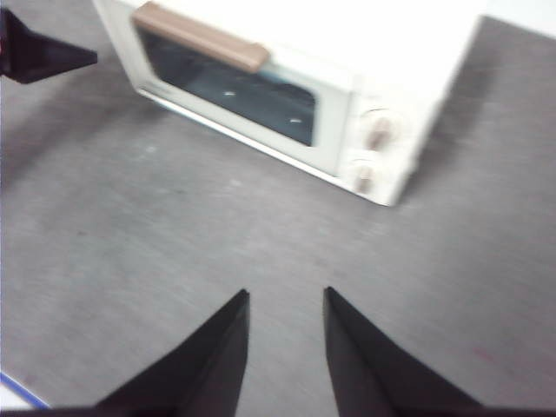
jaw tips to the oven at x=287, y=95 forward along the tool axis: 307 millimetres
